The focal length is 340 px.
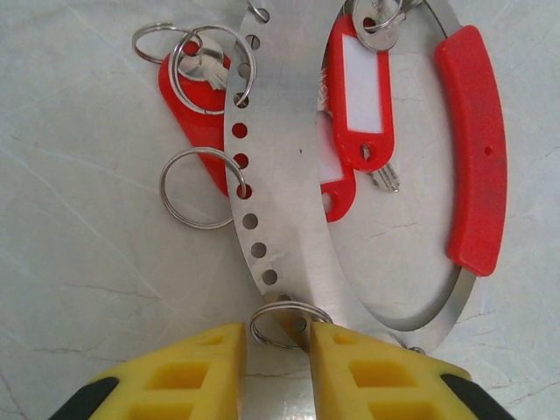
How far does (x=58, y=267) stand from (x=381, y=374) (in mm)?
82

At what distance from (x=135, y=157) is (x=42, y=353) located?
55 mm

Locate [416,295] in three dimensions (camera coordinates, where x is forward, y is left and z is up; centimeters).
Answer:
(11.0, -4.6, -2.7)

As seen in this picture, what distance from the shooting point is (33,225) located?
86 mm

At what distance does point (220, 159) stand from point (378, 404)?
6.8 cm

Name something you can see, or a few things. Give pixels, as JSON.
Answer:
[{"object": "small split ring", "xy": [289, 306]}, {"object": "keyring", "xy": [289, 175]}]

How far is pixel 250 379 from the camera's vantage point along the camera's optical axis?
98 millimetres

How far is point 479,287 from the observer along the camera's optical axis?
0.12 meters

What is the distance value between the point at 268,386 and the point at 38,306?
6.5 centimetres

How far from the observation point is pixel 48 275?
0.284 ft

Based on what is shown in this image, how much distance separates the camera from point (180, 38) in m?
0.10

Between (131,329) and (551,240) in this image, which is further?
(551,240)

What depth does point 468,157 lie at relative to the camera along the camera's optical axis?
0.11 m

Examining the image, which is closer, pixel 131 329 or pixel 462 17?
pixel 131 329

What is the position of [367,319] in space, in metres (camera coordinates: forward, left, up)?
(0.103, -0.028, -0.033)

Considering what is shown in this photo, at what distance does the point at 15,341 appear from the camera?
85 mm

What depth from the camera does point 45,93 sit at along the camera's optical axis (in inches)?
3.46

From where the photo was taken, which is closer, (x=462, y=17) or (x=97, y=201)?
(x=97, y=201)
